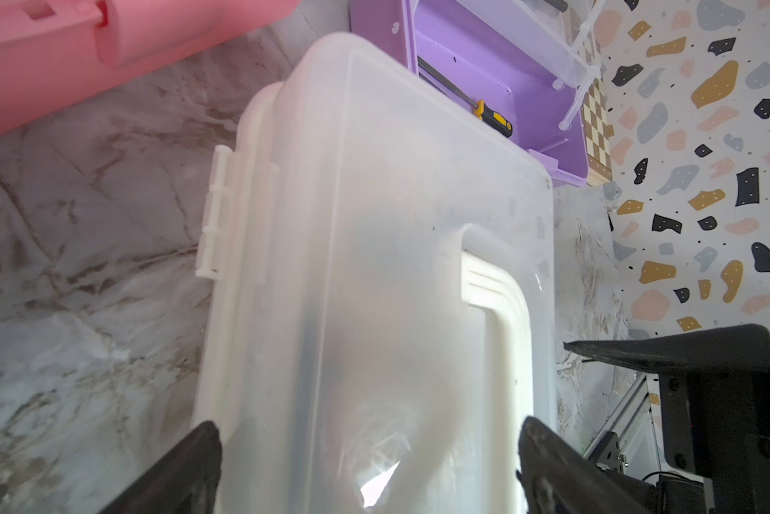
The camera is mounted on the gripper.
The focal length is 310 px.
Q1. how far in front of the tool tip is the pink toolbox near <40, 38>, along the approach
Answer in m. Answer in JSON.
A1. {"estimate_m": 0.054}

Q2. The pink toolbox near <40, 38>: left or right of the hand? Answer in JSON.
A2. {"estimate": "left"}

Q3. Is it an upward or downward move in the gripper's image to point at the pink toolbox near <40, 38>? Answer in JSON.
A3. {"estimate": "up"}

